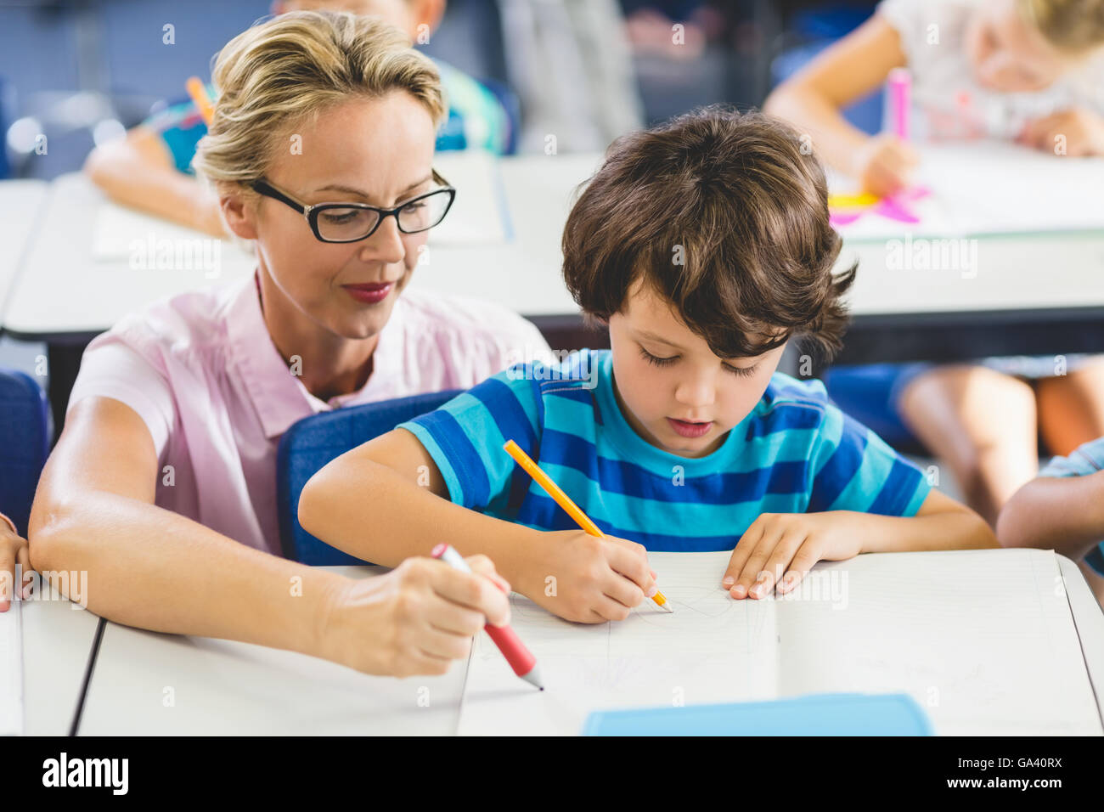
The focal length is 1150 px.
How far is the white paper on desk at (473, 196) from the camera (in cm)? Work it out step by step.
Edges: (470, 151), (470, 246)
Real size ≈ 18.0 cm
Size in the image = 246 - 151 = 95 px
Depth = focal length × real size / size in the image = 1150 × 18.0 / 95 = 217.9 cm
